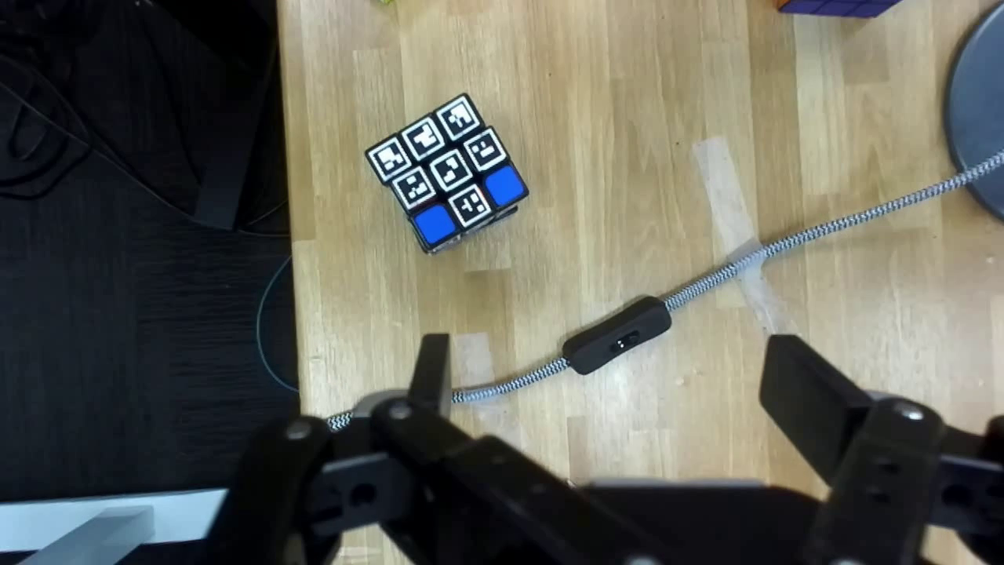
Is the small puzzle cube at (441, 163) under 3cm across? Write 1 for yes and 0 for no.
0
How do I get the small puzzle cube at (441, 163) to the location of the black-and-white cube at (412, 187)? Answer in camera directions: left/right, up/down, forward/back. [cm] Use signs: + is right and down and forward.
(-1.3, +1.1, -0.1)
